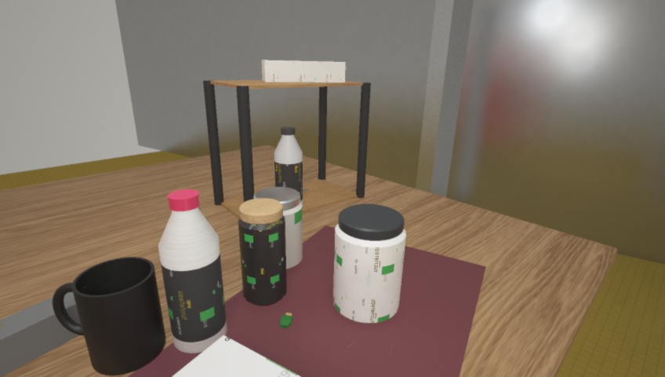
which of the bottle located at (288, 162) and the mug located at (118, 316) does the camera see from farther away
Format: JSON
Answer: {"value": "bottle"}
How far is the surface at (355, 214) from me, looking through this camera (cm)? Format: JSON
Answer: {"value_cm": 44.7}
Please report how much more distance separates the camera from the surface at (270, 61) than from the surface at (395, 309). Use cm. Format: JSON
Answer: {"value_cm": 25.3}
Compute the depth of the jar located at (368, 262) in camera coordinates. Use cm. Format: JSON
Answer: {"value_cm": 41.8}
